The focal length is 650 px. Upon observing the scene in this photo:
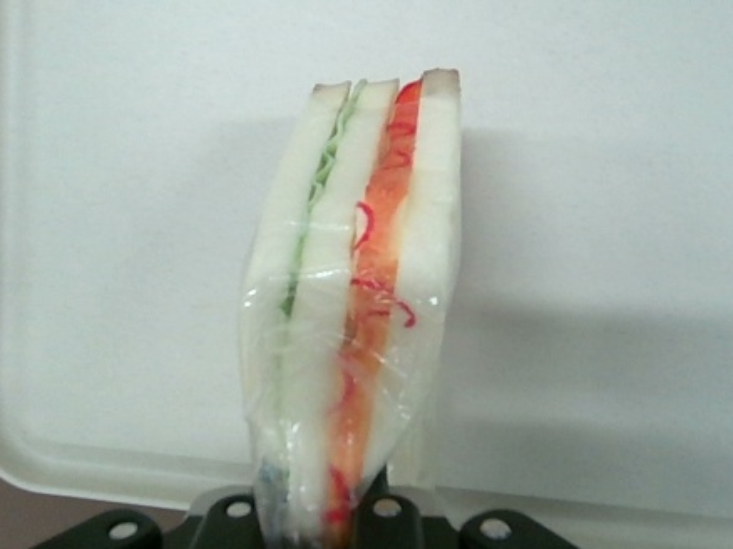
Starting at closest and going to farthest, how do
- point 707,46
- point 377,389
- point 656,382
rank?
point 377,389 → point 707,46 → point 656,382

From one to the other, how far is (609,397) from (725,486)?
0.197 ft

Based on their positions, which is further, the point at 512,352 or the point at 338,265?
the point at 512,352

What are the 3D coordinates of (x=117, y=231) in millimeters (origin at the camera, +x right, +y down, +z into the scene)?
(-104, -18, 273)

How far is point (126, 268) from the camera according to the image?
275 mm

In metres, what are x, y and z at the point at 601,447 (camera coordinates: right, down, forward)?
(0.097, 0.071, 0.266)

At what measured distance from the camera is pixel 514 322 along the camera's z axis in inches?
10.32

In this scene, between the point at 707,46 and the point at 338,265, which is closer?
the point at 338,265

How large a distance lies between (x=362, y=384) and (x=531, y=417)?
15.4cm

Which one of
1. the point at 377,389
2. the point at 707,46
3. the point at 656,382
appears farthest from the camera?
the point at 656,382

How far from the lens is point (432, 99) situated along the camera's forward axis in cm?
18.3

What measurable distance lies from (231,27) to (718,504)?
0.907ft

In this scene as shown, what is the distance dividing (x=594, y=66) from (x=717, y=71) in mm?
46

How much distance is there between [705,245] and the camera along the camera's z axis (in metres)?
0.251

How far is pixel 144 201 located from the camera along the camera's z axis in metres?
0.270

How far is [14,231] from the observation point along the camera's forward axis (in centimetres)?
27.6

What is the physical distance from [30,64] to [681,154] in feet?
0.865

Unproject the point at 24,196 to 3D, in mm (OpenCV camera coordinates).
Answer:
(-144, -33, 274)

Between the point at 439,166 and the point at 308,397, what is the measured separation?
69 mm

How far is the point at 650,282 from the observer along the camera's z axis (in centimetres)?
25.5

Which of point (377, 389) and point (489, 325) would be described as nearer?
point (377, 389)

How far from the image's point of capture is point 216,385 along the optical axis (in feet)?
0.913

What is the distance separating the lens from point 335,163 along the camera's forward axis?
0.560 ft
